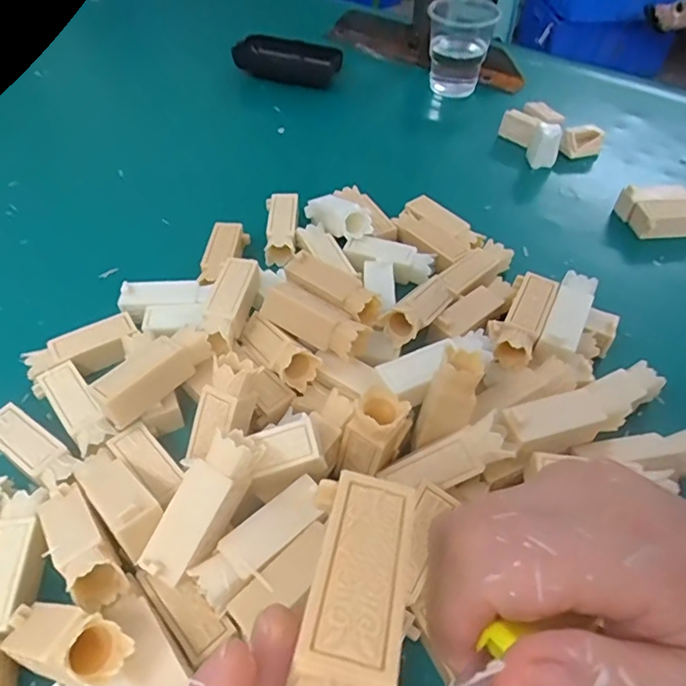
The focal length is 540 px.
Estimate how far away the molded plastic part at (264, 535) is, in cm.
22.6
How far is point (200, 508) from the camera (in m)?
0.209
